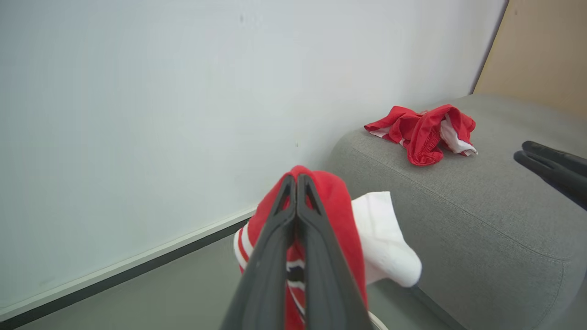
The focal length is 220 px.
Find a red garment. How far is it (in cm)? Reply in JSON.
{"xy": [441, 125], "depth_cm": 47.0}
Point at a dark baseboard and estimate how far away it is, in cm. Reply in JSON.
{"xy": [170, 255], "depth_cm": 60.0}
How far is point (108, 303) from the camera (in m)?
0.50
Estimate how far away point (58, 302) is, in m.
0.47
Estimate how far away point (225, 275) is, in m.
0.59
